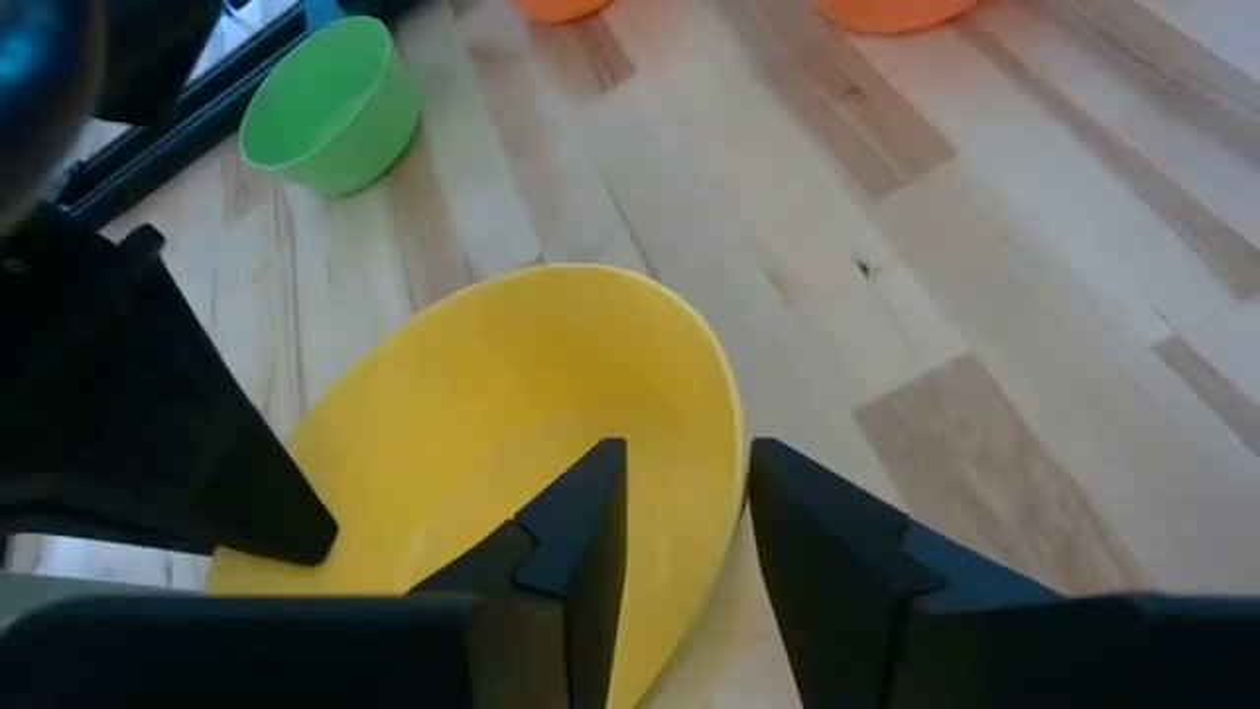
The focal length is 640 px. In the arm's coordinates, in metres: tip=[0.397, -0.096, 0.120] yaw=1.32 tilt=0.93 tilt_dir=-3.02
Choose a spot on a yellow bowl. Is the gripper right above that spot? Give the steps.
Yellow bowl: at (562, 357)
Spot straight below the gripper: (837, 584)
Offset right in the picture ≈ -0.039 m
Offset up in the picture ≈ 0.040 m
Picture right, in the arm's axes = (cos(yaw), sin(yaw)) = (cos(1.32), sin(1.32)) = (0.248, 0.969)
Picture up, in the arm's axes = (-sin(yaw), cos(yaw)) = (-0.969, 0.248)
Move = offset right · picture right + offset up · picture up = -0.039 · (0.248, 0.969) + 0.040 · (-0.969, 0.248) = (-0.048, -0.028) m
Target = tip + move = (0.397, -0.096) + (-0.048, -0.028) = (0.349, -0.124) m
Length of the move = √((-0.048)² + (-0.028)²) = 0.056 m
Lined up (within 0.02 m)? 0.056 ≥ 0.02, so no
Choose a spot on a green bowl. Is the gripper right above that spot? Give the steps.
Green bowl: at (335, 67)
Spot straight below the gripper: (837, 584)
Offset right in the picture ≈ -0.270 m
Offset up in the picture ≈ 0.344 m
Picture right, in the arm's axes = (cos(yaw), sin(yaw)) = (cos(1.32), sin(1.32)) = (0.248, 0.969)
Picture up, in the arm's axes = (-sin(yaw), cos(yaw)) = (-0.969, 0.248)
Move = offset right · picture right + offset up · picture up = -0.270 · (0.248, 0.969) + 0.344 · (-0.969, 0.248) = (-0.400, -0.176) m
Target = tip + move = (0.397, -0.096) + (-0.400, -0.176) = (-0.003, -0.272) m
Length of the move = √((-0.400)² + (-0.176)²) = 0.437 m
Lined up (within 0.02 m)? 0.437 ≥ 0.02, so no
